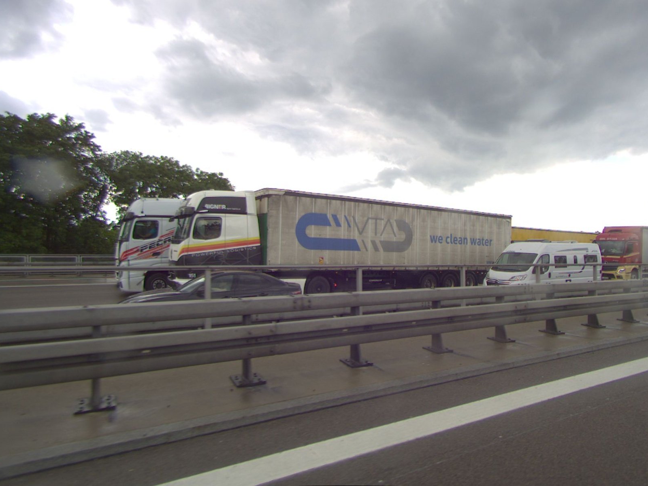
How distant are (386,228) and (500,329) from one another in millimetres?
11112

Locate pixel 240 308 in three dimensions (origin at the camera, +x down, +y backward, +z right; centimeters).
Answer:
(64, -409, -84)

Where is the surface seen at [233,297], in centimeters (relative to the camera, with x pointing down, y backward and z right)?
(52, -406, -90)

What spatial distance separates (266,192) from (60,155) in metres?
29.2

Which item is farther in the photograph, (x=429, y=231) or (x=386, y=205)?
(x=429, y=231)

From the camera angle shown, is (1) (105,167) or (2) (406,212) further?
(1) (105,167)

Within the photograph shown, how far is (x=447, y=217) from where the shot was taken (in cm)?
1866

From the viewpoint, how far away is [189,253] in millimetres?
13208

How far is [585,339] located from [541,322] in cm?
89

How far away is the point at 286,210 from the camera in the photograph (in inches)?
578

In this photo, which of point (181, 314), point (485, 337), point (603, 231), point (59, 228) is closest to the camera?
point (181, 314)

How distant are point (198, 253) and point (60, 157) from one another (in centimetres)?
2905

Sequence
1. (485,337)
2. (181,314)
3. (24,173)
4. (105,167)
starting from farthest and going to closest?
(105,167) → (24,173) → (485,337) → (181,314)

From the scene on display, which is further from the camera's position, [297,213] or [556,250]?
[556,250]

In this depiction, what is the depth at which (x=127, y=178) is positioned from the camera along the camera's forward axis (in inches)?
1793

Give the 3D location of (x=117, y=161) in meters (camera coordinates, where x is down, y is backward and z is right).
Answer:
(-9.37, -49.63, -24.69)

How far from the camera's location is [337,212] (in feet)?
51.6

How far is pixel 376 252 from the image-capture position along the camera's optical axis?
654 inches

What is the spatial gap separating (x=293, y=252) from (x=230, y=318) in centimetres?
1080

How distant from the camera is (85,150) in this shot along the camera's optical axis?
45509mm

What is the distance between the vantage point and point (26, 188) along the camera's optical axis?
3302cm

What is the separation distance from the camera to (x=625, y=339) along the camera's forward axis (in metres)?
6.05

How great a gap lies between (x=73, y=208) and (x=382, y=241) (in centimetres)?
3496
